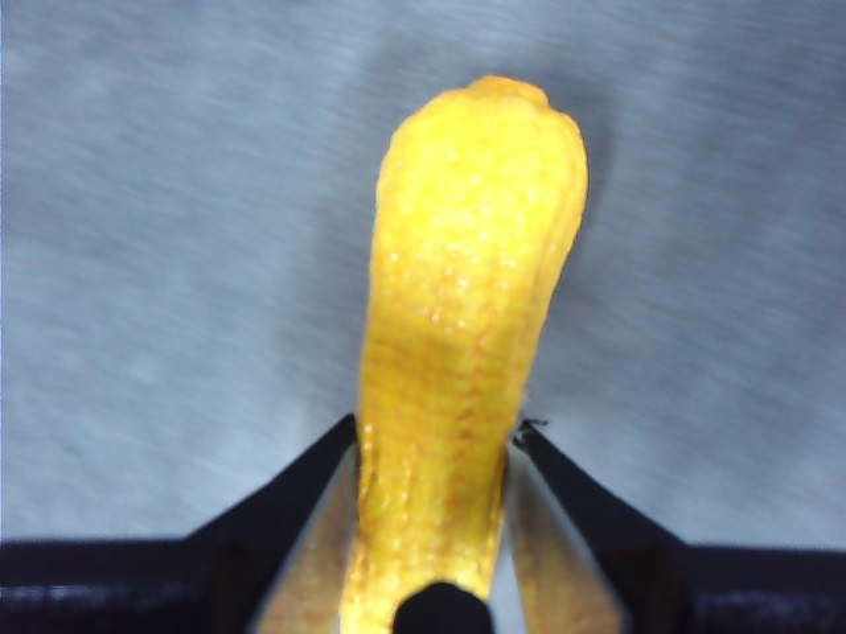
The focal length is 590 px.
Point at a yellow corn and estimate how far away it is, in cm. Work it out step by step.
Location: (483, 178)
Endpoints: (363, 349), (530, 365)
Size in pixels = √((530 − 363)² + (365 − 349)²) = 168 px
Physical size ≈ 3.5 cm
Distance from the camera = focal length × physical size ÷ size in pixels = 590 × 3.5 ÷ 168 = 12.3 cm
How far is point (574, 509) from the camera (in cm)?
10.1
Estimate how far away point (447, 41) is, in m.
0.149
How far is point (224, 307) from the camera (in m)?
0.155
